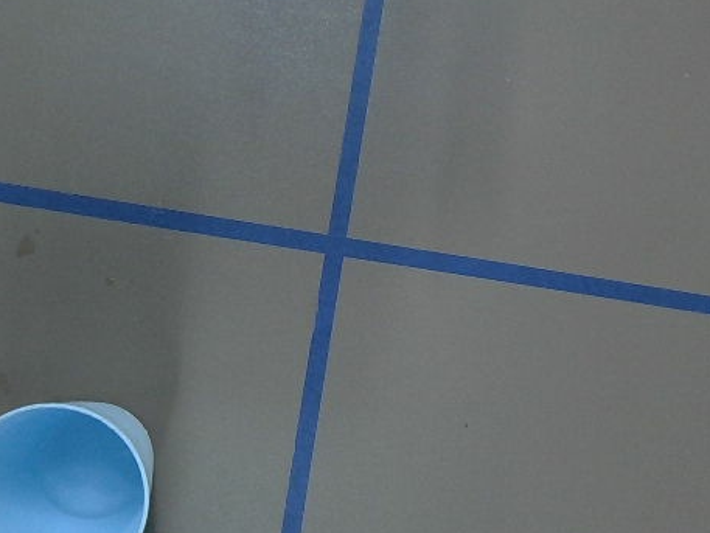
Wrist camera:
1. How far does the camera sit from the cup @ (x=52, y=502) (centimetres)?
34.7
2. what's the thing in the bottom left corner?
a light blue cup
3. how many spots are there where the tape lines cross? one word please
one
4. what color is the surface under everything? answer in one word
gray
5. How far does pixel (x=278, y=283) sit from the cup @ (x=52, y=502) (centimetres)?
15.9
